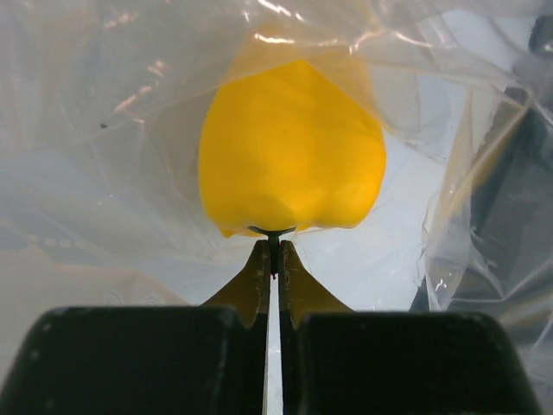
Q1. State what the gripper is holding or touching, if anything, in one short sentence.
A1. The gripper's tips are at the dark stem-like piece on the yellow object.

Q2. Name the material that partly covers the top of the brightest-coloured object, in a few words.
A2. Clear plastic sheeting

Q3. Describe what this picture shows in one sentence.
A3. A dark two-jawed gripper reaches toward a smooth, rounded yellow object with a dark stem-like piece, surrounded by clear plastic.

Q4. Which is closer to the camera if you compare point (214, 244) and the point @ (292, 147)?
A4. the point @ (292, 147)

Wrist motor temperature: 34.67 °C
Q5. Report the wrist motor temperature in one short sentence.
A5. The wrist motor temperature is 34.67 °C.

